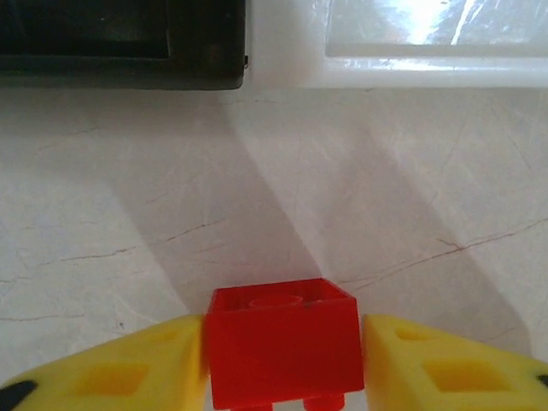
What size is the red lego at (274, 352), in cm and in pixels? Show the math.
True span ≈ 3.1 cm
Edges: (209, 359), (359, 343)
Span in pixels = √((359 − 209)² + (359 − 343)²) = 151 px
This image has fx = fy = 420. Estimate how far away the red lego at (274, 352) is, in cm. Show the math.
Distance from the camera = focal length × true span ÷ span in pixels = 420 × 3.1 ÷ 151 = 8.6 cm
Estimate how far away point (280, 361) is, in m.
0.083
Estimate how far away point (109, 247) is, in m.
0.113
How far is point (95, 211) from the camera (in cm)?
11.3
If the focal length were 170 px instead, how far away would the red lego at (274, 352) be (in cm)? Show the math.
Distance from the camera = focal length × true span ÷ span in pixels = 170 × 3.1 ÷ 151 = 3.5 cm
